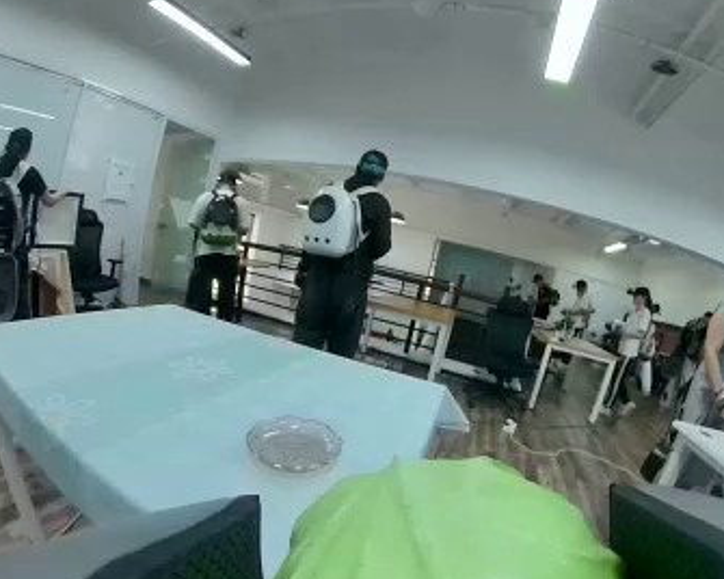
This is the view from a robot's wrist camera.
[INFO] distance from camera to the spot at pixel <660, 167> (m): 2.70
[INFO] the dish @ <297, 443> z-depth (m): 0.52
[INFO] the spot at pixel <433, 154> distance to camera (m): 3.71
[INFO] the spot at pixel <385, 139> distance from lens (m): 3.92
[INFO] distance from camera to the spot at pixel <716, 160> (m): 2.38
[INFO] distance between the dish @ <297, 443> and the spot at pixel <584, 117> (m): 4.17
